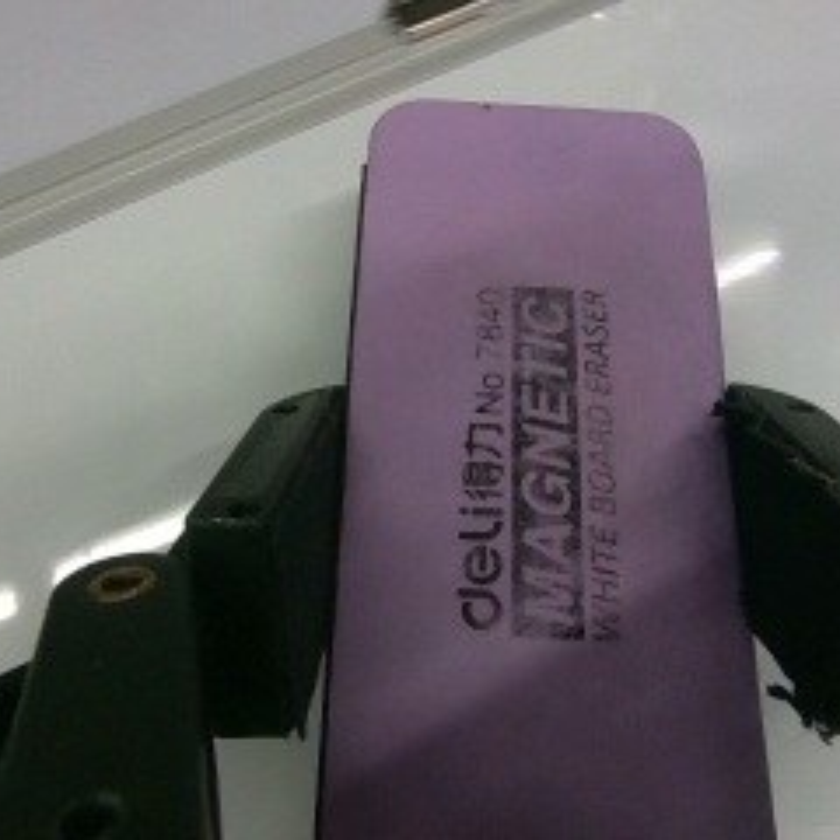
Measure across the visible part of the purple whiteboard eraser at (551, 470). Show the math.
Real span: about 4.4 cm
Opposite edges: (348, 470), (726, 470)
Apparent span = 726 - 348 = 378 px
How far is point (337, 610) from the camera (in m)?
0.082
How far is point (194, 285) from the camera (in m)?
0.143
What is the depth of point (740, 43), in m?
0.158
